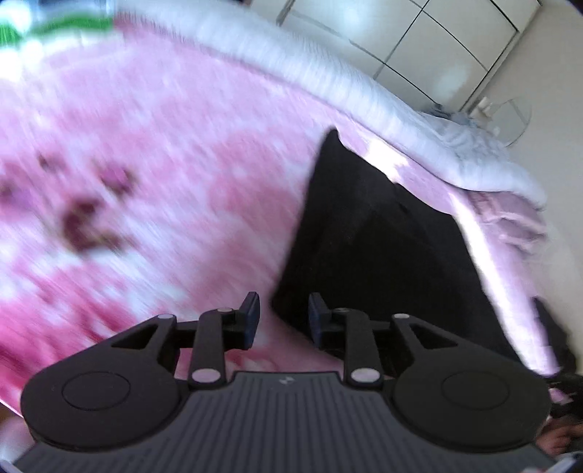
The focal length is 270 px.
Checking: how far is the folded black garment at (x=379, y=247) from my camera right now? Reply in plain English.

Looks like 32.2 cm.

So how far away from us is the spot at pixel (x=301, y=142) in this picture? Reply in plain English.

I'd estimate 47.7 cm.

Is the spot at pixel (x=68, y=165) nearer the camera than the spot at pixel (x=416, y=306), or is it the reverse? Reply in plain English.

The spot at pixel (x=68, y=165) is closer.

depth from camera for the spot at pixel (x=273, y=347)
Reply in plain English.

About 18.2 cm from the camera.

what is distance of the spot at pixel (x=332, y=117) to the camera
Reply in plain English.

The camera is 67.2 cm from the spot at pixel (x=332, y=117).

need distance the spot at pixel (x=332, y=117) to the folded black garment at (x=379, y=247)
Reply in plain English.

roughly 47.9 cm

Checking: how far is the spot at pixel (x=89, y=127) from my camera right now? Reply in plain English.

23.3 cm from the camera.

